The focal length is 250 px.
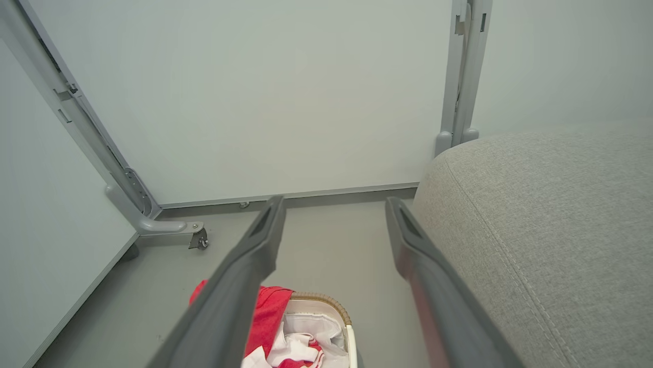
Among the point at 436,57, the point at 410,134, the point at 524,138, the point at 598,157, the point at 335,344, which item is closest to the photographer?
the point at 598,157

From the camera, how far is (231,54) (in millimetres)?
593

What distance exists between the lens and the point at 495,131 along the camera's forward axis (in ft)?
2.165

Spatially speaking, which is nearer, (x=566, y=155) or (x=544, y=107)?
(x=566, y=155)

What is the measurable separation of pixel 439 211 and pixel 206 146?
0.678 metres

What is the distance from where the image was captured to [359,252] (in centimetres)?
70.4

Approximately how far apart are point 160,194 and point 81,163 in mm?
262

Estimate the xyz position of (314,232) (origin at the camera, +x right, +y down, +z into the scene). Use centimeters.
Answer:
(-4.4, 9.4, 79.5)

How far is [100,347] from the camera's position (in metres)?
0.589

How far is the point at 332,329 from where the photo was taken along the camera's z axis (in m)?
0.443

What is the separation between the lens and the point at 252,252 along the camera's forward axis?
0.080m

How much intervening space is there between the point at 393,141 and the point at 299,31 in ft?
1.176

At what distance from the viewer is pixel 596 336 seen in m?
0.167

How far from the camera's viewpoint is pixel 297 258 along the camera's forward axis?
722mm

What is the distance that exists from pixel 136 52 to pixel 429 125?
772mm

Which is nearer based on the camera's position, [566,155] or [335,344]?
[566,155]

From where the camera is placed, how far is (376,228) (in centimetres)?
76.7

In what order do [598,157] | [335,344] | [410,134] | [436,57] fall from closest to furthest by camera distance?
[598,157] < [335,344] < [436,57] < [410,134]

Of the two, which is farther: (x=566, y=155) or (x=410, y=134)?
(x=410, y=134)

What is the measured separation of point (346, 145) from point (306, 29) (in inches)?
11.66

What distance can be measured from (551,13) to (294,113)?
0.613m

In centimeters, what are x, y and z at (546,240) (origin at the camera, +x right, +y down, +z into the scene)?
(20.9, 3.6, 23.1)

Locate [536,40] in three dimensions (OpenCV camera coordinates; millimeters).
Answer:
(463, -361, 527)
